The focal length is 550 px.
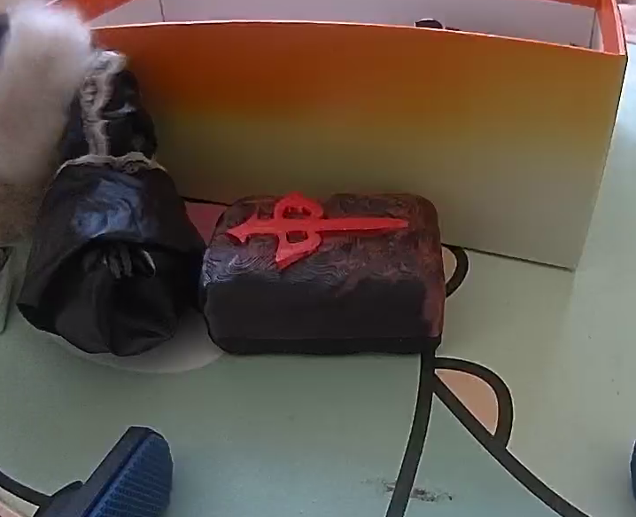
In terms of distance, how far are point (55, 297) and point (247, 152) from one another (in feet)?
0.275

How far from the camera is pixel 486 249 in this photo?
18.0 centimetres

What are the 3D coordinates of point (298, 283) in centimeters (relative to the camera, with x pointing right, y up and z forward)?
(-0.5, -0.6, 14.3)

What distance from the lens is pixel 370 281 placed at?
0.141 meters

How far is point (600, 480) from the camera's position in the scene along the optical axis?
4.47 inches

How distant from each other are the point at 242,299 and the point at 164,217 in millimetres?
35

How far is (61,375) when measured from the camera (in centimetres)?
16.3

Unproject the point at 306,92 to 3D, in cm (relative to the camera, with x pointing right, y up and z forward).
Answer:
(-0.5, 5.1, 16.4)

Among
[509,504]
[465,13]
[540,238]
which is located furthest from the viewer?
[465,13]

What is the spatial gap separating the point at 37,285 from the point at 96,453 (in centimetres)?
5.0

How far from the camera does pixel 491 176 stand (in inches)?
6.28

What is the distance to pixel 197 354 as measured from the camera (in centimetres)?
16.4

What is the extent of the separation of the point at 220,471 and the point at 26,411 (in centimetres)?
7.2

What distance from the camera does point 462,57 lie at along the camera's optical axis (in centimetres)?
13.6

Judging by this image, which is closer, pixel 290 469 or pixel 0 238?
pixel 290 469

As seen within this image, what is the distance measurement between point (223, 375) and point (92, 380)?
45 mm

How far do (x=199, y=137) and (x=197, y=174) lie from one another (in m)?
0.018

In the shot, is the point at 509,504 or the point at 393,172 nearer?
the point at 509,504

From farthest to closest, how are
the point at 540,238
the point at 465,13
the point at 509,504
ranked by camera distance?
1. the point at 465,13
2. the point at 540,238
3. the point at 509,504

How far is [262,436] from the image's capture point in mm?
140

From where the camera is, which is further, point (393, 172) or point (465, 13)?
point (465, 13)

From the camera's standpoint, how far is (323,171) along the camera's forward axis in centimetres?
18.3

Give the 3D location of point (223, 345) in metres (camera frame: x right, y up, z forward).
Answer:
(-0.028, -0.025, 0.158)
